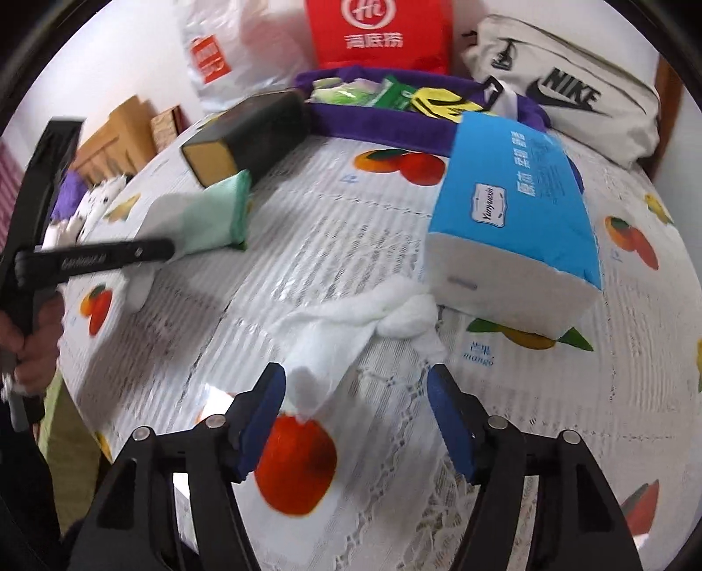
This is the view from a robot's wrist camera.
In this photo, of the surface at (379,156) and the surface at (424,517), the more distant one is the surface at (379,156).
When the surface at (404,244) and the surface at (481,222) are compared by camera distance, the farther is the surface at (404,244).
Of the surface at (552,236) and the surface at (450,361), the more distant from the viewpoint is the surface at (450,361).
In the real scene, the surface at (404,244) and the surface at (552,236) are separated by 9.6 centimetres, point to point.
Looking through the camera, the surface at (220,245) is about 18.9 centimetres away.
